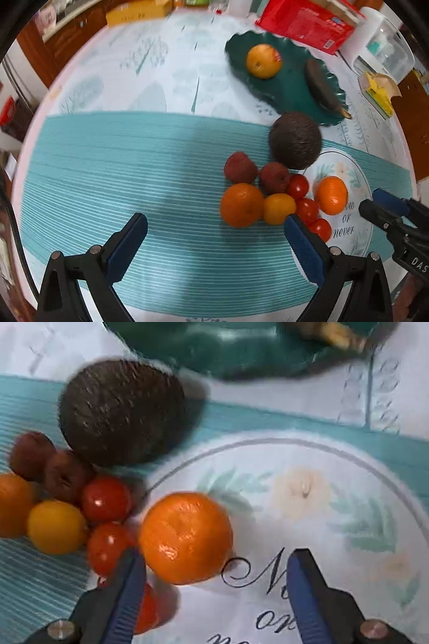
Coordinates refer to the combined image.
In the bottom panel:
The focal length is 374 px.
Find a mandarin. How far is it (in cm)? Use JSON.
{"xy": [187, 538], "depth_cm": 16.6}
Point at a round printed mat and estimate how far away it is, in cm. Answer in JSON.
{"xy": [361, 574], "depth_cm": 17.8}
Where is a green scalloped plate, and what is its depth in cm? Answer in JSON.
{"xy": [245, 327], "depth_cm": 24.6}
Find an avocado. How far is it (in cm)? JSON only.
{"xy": [123, 413], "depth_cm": 18.4}
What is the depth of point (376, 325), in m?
0.204
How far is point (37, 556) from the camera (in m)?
0.210
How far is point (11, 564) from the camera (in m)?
0.211
